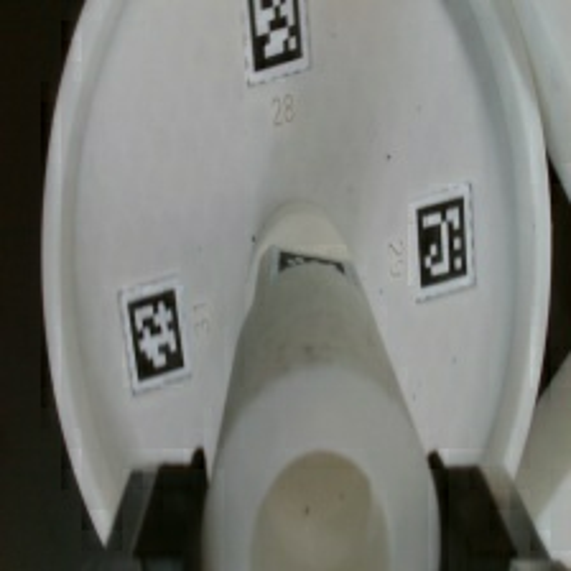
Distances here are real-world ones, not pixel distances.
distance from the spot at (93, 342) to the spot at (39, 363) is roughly 1in
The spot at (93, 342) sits 7in from the camera.
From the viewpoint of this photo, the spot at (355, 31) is 6in away.
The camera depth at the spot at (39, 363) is 7in.
